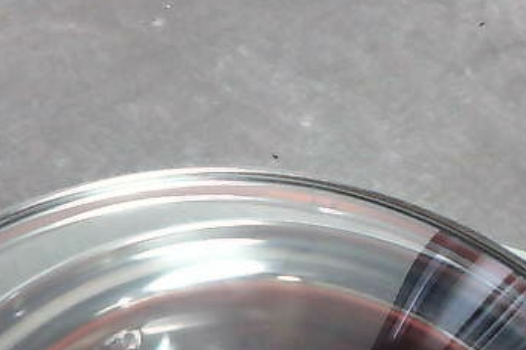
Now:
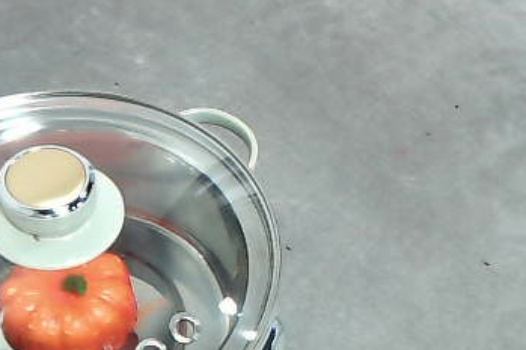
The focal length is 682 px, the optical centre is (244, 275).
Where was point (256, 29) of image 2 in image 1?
[468, 82]
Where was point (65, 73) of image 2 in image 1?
[204, 138]
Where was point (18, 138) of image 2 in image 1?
[173, 299]
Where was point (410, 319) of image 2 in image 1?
out of view
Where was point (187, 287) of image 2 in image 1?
out of view
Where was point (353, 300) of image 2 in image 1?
out of view
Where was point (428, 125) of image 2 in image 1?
out of view
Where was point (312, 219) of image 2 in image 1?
out of view
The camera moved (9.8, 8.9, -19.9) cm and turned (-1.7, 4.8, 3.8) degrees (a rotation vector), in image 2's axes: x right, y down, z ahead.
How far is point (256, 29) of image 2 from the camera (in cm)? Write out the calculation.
In image 1: (468, 82)
Lens distortion: small
Without the rotation = (468, 82) rotated by (1.7, -4.8, -3.8) degrees = (394, 52)
Shift in x = 394 - 256 = 138 px
Pixels from centre = 394 - 244 = 150 px
Depth = (focal length · move right - pixels from centre · move ahead) / shift = (682 · 9.8 - 150 · (-19.9)) / 138 = (6683.6 - (-2985)) / 138 = 9668.6 / 138 = 70.1 cm
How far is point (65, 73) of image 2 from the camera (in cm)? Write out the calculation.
In image 1: (204, 138)
Lens distortion: small
Without the rotation = (204, 138) rotated by (1.7, -4.8, -3.8) degrees = (136, 120)
Shift in x = 136 - 65 = 71 px
Pixels from centre = 136 - 244 = -108 px
Depth = (focal length · move right - pixels from centre · move ahead) / shift = (682 · 9.8 - (-108) · (-19.9)) / 71 = (6683.6 - 2149.2) / 71 = 4534.4 / 71 = 63.9 cm
